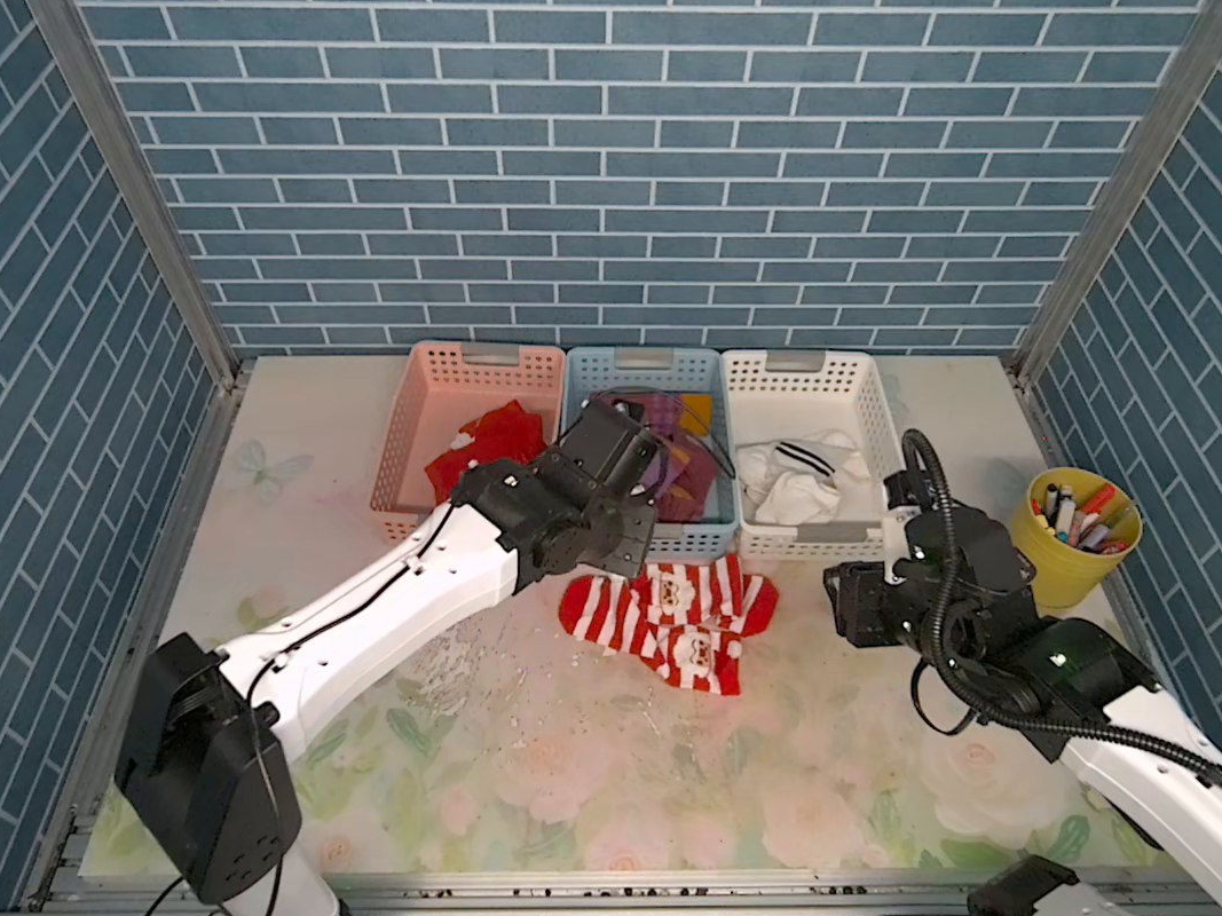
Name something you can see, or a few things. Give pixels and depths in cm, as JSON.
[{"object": "white sock front", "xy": [827, 453], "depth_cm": 107.3}, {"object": "white sock black stripes", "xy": [803, 487], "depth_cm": 100.5}, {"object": "yellow pen cup", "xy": [1078, 526], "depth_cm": 92.4}]
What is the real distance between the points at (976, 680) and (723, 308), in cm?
72.2
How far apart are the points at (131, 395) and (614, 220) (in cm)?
63.5
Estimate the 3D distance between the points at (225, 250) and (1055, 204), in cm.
107.4
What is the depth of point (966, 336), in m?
1.24
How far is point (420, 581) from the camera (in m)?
0.51
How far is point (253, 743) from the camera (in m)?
0.41
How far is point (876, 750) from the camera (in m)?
0.89
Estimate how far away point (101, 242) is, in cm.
96.6
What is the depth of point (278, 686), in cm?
45.1
